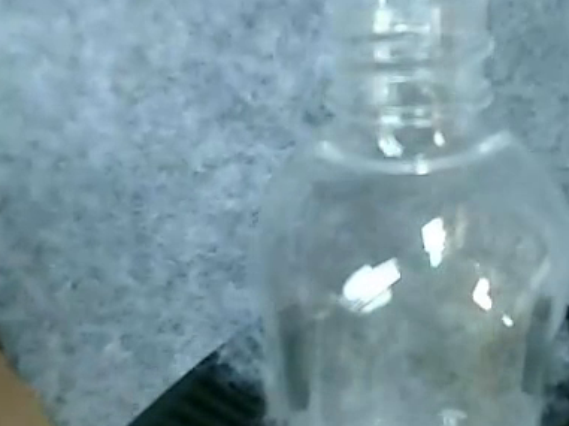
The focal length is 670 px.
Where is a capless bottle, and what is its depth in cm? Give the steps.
Position in the image: (405, 314)
Edge pixels: (260, 284), (566, 284)
Apparent span = 566 − 260 = 306 px
True span ≈ 5.4 cm
Distance = focal length × true span / apparent span = 670 × 5.4 / 306 = 11.8 cm
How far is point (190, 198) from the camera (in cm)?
10.9
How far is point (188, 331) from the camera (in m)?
0.128
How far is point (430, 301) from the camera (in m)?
0.114
